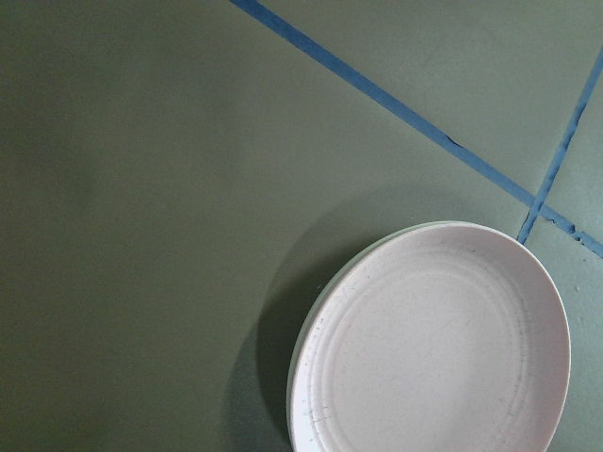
i need the depth for the surface at x=157, y=422 10.9 inches
i need the depth for the surface at x=7, y=299 9.7 inches
i need the depth for the surface at x=170, y=106 10.5 inches
